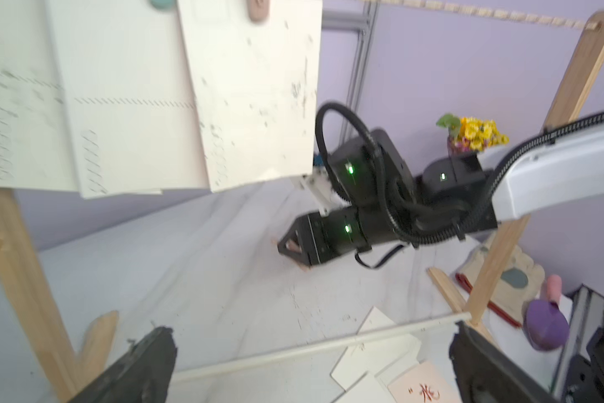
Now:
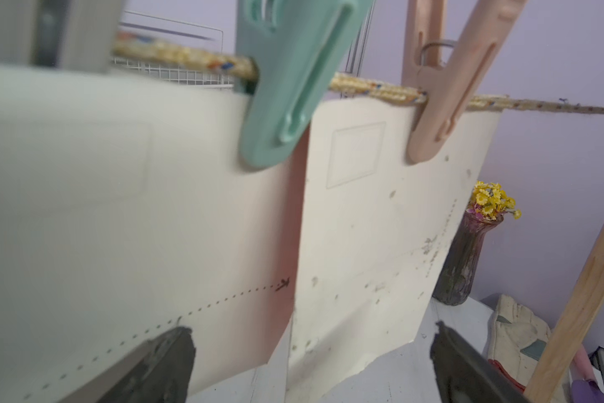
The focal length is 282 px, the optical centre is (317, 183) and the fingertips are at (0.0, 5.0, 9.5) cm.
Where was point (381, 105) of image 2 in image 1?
out of view
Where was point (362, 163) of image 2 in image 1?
[218, 13]
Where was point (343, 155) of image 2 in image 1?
[202, 6]
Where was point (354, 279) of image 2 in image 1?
[237, 95]
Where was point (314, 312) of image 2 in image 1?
[210, 105]
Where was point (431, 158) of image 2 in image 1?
[267, 19]
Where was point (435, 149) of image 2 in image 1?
[264, 12]
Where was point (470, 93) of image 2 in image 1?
out of view
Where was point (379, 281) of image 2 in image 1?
[261, 106]
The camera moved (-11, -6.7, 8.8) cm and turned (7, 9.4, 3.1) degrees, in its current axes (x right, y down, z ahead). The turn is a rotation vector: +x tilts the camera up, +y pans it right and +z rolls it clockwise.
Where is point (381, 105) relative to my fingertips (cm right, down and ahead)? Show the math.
Match in image 1: out of view, so can't triangulate
Depth: about 8.0 cm
Right of the camera = (x - centre x) * depth / focal length = (381 - 317) * 8.0 / 282 = 1.8 cm
Down from the camera = (y - centre y) * depth / focal length = (105 - 183) * 8.0 / 282 = -2.2 cm
From the fingertips = (right, down, depth) - fingertips = (1.8, -2.2, 8.0) - (0.0, 5.0, 9.5) = (1.8, -7.2, -1.5) cm
Between the fingers? no
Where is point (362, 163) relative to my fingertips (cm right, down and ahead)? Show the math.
Match in image 1: (218, 13)
Lens distortion: small
With the camera's turn undone = (218, 13) rotated by (-7, -9.4, -3.1) degrees = (162, 53)
Parallax in x = 162 - 362 = -200 px
Pixels from centre = 162 - 317 = -155 px
Depth = (focal length * move right - pixels from centre * move ahead) / parallax = (282 * (-11) - (-155) * 8.8) / (-200) = (-3102 - (-1364)) / (-200) = -1738 / (-200) = 8.7 cm
Right of the camera = (x - centre x) * depth / focal length = (362 - 317) * 8.7 / 282 = 1.4 cm
Down from the camera = (y - centre y) * depth / focal length = (163 - 183) * 8.7 / 282 = -0.6 cm
From the fingertips = (right, down, depth) - fingertips = (1.4, -0.6, 8.7) - (0.0, 5.0, 9.5) = (1.4, -5.6, -0.8) cm
Between the fingers? no
